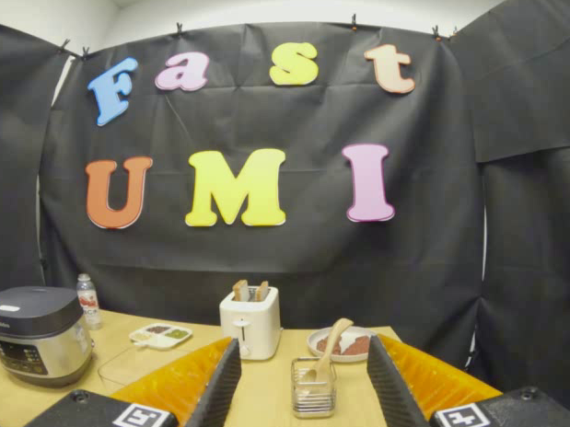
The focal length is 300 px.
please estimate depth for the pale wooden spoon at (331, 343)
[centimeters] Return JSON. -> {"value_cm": 52.5}
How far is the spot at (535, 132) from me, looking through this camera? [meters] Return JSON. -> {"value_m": 0.669}
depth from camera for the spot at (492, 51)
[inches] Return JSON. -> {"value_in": 31.6}
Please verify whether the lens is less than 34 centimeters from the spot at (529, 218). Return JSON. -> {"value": false}
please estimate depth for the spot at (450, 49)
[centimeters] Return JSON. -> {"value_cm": 103.9}
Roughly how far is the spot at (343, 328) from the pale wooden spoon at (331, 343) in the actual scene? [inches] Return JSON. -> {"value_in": 1.8}
